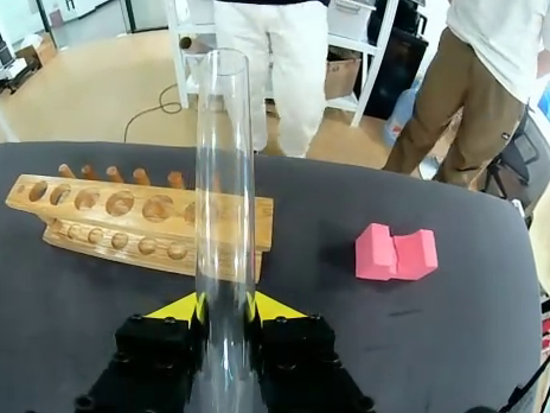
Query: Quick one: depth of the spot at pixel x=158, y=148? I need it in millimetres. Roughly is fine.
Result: 287
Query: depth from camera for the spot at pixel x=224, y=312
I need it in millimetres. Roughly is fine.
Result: 88
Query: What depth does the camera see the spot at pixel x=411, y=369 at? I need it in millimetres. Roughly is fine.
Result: 186
